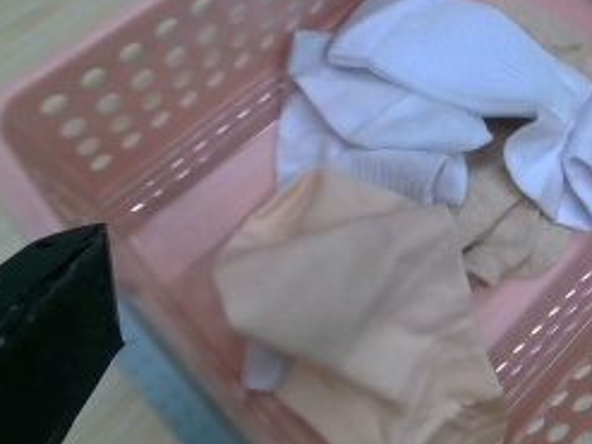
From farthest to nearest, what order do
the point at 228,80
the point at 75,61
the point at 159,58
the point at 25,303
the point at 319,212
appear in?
1. the point at 228,80
2. the point at 319,212
3. the point at 159,58
4. the point at 75,61
5. the point at 25,303

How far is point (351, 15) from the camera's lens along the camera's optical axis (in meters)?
0.247

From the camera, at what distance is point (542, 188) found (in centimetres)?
22.1

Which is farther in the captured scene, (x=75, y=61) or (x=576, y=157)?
(x=576, y=157)

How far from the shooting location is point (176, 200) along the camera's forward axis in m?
0.237

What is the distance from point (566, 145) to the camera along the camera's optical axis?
0.750 feet

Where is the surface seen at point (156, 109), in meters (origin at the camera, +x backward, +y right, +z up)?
(-0.215, -0.056, 0.046)

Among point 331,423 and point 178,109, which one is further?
point 178,109

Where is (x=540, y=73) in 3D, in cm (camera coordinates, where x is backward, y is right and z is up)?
(-23.8, 11.5, 7.0)

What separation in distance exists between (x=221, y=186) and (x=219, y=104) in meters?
0.038

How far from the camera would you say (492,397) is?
201 millimetres

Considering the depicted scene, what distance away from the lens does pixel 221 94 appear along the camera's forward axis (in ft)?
0.790

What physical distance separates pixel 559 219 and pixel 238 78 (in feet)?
0.531

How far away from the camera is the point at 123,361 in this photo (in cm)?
14.1

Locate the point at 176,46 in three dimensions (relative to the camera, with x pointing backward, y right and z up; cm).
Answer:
(-19.3, -4.4, 6.5)

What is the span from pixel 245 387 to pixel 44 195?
10.7cm

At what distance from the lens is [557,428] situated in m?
0.194

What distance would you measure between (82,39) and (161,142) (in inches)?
2.91

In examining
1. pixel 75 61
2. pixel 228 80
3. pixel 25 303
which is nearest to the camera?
pixel 25 303

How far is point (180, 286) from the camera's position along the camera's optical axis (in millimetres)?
227

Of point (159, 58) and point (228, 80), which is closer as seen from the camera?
point (159, 58)

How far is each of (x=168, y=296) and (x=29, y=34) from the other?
147 mm

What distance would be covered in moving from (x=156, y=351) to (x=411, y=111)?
0.138m
